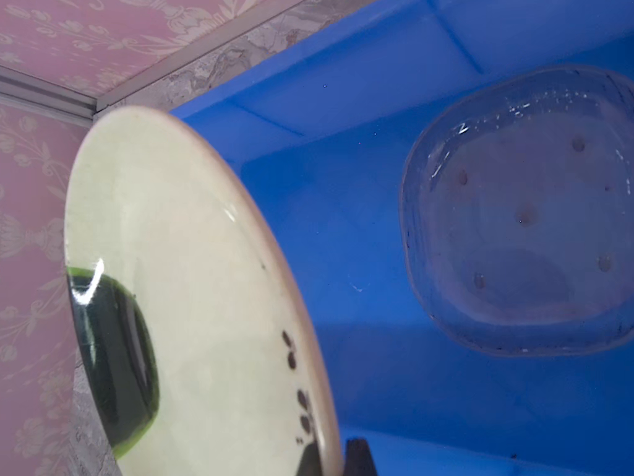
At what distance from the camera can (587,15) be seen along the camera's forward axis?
8.00 inches

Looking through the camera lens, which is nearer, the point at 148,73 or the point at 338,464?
the point at 338,464

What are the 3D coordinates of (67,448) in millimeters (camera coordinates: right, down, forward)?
(-390, 308, 676)

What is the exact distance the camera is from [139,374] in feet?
0.575

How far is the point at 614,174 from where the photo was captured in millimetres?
214

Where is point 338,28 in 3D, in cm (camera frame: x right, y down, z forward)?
(1.2, -10.8, 22.6)

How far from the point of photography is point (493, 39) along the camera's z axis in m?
0.224

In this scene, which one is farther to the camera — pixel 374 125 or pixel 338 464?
pixel 374 125

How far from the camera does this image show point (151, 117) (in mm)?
112

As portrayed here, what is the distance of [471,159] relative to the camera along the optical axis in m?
0.255

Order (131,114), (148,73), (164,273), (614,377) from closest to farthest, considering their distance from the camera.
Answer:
(131,114), (164,273), (614,377), (148,73)

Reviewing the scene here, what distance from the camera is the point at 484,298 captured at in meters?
0.252

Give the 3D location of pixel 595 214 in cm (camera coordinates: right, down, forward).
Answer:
(14.9, -1.2, 21.8)

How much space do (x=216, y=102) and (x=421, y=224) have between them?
0.162 metres

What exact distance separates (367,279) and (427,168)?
0.088m

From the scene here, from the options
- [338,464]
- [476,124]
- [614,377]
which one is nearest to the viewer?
[338,464]

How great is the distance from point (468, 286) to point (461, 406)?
69mm

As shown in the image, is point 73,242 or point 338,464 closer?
point 338,464

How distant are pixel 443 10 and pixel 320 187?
0.166 meters

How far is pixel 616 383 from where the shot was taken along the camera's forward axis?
0.209 m

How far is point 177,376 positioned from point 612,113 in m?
0.241

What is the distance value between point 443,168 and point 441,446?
0.535ft

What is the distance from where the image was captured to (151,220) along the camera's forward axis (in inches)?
5.79
